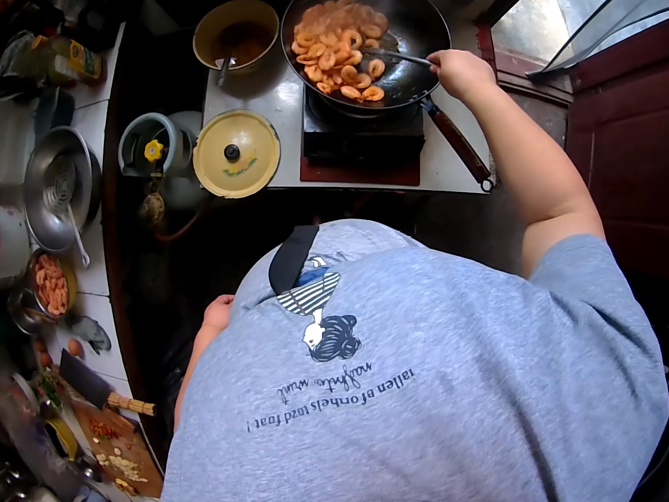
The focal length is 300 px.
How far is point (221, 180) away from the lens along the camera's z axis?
73.7 cm

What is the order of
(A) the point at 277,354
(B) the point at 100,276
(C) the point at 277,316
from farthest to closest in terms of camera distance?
(B) the point at 100,276 → (C) the point at 277,316 → (A) the point at 277,354

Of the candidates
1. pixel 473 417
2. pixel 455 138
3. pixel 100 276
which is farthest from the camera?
pixel 100 276

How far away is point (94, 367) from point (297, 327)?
827mm

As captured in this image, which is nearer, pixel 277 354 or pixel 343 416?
pixel 343 416

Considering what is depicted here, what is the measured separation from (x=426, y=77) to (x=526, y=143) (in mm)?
349

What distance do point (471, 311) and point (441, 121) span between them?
1.457 feet

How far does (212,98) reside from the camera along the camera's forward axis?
707 mm

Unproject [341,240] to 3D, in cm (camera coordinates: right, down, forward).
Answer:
(0.8, -1.2, 35.1)

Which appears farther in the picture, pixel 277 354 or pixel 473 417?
pixel 277 354

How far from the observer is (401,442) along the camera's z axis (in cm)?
14.6

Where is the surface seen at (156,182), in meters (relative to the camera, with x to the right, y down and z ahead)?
(-0.489, -0.183, 0.716)

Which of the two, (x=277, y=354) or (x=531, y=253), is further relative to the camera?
(x=531, y=253)

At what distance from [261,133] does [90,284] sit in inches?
24.37

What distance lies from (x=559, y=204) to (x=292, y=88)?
2.252ft

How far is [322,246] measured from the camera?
346 mm

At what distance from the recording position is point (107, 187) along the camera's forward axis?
0.587 m

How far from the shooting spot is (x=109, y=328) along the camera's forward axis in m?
0.619

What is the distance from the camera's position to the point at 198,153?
0.727 m

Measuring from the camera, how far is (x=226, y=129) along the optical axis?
0.704 meters

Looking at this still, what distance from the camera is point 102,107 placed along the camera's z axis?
0.525m

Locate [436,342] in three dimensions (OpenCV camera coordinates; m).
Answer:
(0.066, 0.060, 0.183)

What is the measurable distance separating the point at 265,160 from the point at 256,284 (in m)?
0.475
